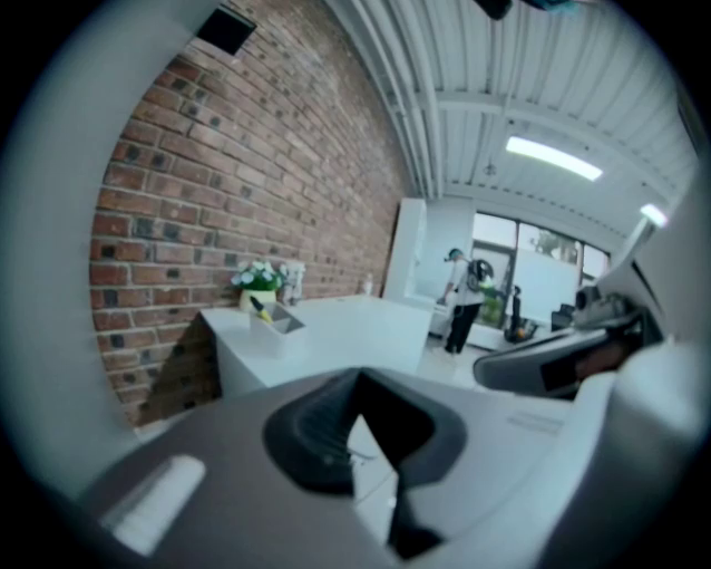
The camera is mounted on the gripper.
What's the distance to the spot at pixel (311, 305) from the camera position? 0.79 metres
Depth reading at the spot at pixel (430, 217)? 2.78 metres
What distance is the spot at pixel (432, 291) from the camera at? 2.79 metres
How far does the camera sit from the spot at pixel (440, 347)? 2.34 metres
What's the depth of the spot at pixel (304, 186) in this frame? 0.68 metres
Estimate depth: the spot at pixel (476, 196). 2.42 metres
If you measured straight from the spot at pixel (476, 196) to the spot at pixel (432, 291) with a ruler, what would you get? 1.91 metres
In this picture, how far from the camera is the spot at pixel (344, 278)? 1.18 metres
